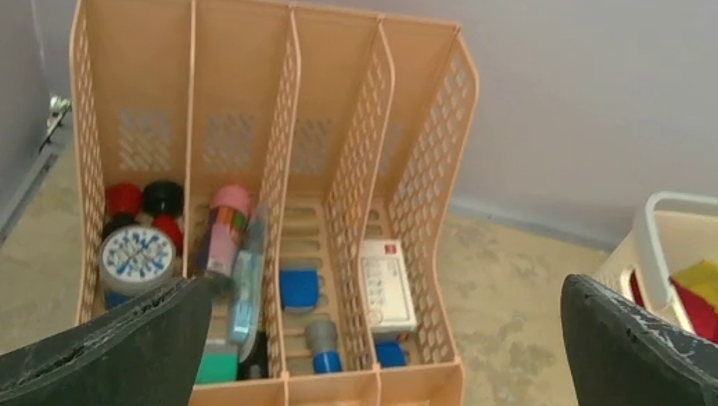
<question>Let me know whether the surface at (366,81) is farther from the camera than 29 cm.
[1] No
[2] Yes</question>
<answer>2</answer>
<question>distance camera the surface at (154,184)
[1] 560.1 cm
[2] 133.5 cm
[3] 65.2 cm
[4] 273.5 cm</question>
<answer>3</answer>
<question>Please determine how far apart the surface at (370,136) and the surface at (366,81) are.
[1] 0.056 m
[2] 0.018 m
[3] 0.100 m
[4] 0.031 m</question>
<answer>1</answer>
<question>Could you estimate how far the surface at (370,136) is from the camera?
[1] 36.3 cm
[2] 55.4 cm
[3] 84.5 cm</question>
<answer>2</answer>
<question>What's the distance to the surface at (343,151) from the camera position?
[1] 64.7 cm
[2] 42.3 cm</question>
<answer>1</answer>
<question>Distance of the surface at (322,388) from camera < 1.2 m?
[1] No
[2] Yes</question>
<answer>2</answer>
